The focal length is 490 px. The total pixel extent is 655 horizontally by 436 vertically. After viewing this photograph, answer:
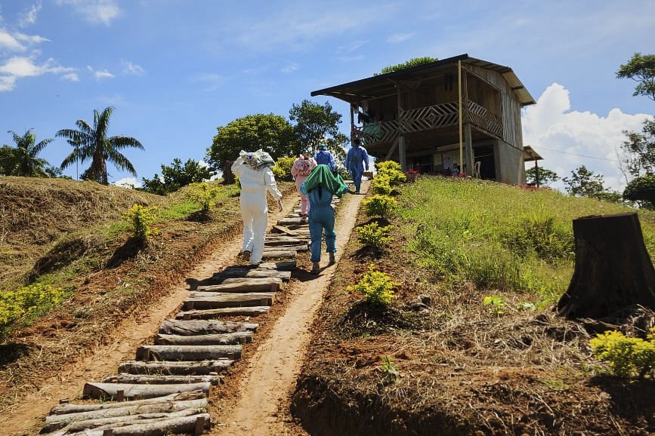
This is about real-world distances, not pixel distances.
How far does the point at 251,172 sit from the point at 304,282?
7.58ft

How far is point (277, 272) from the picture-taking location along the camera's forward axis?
8.33 metres

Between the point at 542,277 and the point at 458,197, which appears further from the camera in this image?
the point at 458,197

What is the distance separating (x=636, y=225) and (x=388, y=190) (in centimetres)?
752

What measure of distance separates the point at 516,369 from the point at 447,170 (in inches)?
832

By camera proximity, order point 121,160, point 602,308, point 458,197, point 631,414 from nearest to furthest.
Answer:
point 631,414 → point 602,308 → point 458,197 → point 121,160

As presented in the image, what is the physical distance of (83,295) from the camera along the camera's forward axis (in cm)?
766

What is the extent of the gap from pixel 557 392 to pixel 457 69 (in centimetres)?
1946

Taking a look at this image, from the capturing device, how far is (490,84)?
23.0 meters

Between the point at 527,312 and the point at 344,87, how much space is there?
1910 centimetres

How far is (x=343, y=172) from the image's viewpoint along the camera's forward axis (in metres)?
25.0

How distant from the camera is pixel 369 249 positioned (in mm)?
8477

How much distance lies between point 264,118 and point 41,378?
88.1 ft

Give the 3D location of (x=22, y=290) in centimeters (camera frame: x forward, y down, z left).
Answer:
(637, 94, 399)

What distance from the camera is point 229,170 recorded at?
21.0 m

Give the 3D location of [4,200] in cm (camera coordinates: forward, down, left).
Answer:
(1493, -54, 988)

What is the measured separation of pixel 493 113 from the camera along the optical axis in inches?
961

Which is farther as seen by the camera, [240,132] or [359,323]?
[240,132]

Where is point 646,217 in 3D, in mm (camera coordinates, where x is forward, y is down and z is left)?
(12797, -10, -8367)

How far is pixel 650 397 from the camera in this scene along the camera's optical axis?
11.0 feet

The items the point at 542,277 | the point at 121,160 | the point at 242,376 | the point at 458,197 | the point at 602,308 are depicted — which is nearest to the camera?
the point at 602,308

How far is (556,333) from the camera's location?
4.53 meters

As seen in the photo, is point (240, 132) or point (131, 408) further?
point (240, 132)
